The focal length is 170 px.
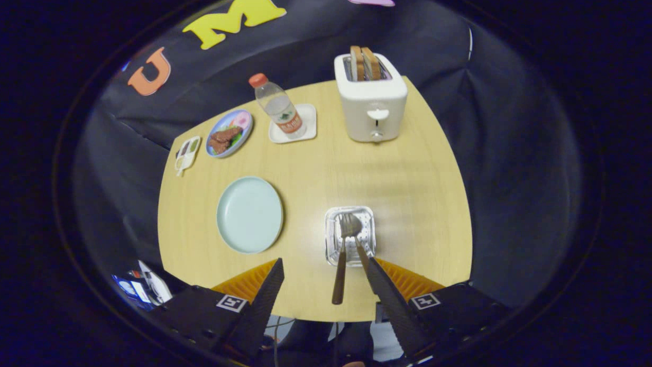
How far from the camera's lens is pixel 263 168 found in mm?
426

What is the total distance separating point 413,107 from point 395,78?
0.207m

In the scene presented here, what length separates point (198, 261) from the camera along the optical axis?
14.61 inches

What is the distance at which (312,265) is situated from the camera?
1.023ft

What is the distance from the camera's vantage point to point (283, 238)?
34.6 cm

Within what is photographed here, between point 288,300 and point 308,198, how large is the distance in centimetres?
27.9

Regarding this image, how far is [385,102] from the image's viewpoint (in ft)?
0.774

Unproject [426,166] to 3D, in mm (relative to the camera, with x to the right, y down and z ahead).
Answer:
(221, -43, 326)

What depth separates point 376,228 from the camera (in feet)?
1.020

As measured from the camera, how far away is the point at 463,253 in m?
0.239

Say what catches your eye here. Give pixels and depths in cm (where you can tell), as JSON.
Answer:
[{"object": "wire cutlery holder", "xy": [330, 238]}, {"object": "pale green plate", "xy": [249, 214], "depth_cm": 38.1}]

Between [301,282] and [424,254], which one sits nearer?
[424,254]

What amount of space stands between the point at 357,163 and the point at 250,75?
616 mm

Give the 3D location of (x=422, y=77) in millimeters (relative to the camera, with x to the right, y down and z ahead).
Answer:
(426, -543, 510)

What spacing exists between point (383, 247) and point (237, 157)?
479 mm

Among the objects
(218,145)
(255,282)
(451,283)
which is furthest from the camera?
(218,145)

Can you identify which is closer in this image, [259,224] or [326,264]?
[326,264]

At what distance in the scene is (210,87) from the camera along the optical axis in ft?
1.649
